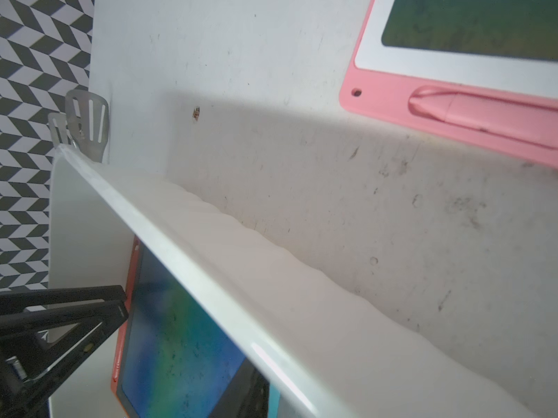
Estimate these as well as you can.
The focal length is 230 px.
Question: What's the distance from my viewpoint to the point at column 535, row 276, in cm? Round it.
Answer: 7 centimetres

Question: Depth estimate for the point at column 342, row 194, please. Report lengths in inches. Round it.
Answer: 5 inches

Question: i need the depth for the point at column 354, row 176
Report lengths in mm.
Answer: 110 millimetres

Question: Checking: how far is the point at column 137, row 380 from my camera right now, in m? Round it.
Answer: 0.22 metres

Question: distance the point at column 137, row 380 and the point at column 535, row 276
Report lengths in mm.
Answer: 288 millimetres

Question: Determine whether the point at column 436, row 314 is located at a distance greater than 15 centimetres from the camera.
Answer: no

